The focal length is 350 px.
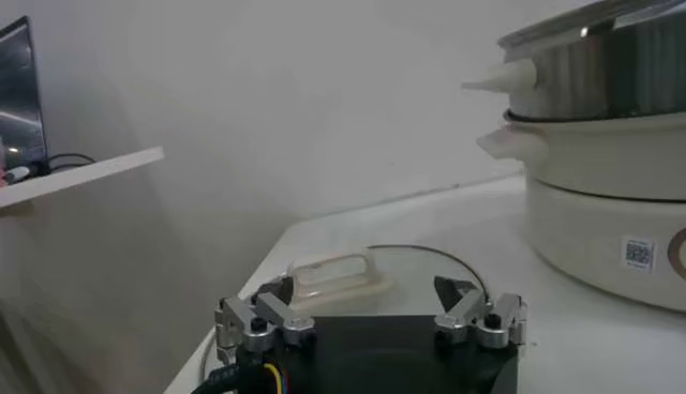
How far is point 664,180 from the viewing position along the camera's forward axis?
0.734 feet

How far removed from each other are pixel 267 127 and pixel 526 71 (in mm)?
477

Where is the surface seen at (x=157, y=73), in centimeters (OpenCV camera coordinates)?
(-35.0, -23.4, 64.5)

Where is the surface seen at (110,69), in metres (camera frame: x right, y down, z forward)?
(-0.440, -0.245, 0.651)

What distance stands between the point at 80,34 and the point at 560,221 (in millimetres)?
815

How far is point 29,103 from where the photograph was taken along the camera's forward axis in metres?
0.555

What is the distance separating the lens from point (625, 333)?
0.247 meters

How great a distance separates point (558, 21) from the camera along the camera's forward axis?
0.778 ft

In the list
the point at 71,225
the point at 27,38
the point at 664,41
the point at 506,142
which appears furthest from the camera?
the point at 71,225

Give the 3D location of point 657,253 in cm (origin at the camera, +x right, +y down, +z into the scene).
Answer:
(21.2, 3.6, 23.8)

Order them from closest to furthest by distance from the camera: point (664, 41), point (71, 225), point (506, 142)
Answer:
point (664, 41) < point (506, 142) < point (71, 225)

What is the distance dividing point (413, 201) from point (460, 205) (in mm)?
94

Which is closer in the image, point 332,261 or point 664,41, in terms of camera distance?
point 664,41

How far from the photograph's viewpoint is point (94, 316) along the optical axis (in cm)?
84.8

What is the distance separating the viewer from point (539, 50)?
0.867 feet

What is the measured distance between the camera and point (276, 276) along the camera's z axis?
48.5 cm

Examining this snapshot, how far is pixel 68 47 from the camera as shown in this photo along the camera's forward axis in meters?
0.648

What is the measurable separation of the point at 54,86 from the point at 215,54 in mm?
339

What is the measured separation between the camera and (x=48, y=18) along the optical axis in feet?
2.084

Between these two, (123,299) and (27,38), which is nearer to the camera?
(27,38)

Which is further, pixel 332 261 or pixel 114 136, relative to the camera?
pixel 114 136

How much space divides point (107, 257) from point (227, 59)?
1.731 feet

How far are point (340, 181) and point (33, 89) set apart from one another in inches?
20.58
